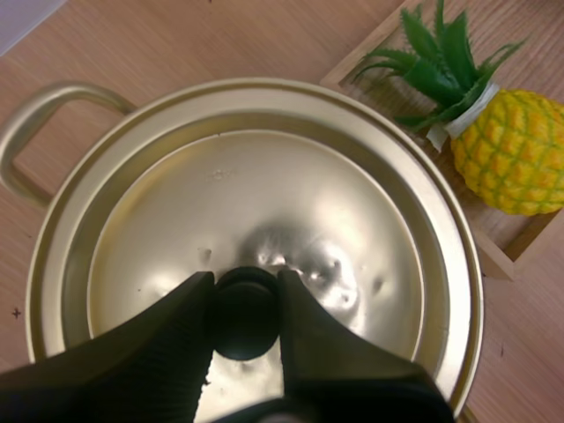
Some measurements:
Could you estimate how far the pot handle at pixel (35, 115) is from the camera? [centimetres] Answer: Depth: 11.5 cm.
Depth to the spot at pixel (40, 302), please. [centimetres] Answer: 12.8 cm or so.
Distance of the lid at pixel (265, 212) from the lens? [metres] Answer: I'd say 0.144 m.
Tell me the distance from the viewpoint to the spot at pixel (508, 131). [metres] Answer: The depth is 0.161 m.
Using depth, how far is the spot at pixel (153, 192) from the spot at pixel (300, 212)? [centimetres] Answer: Close to 6.1 cm.
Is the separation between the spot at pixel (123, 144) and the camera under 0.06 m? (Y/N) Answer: N.
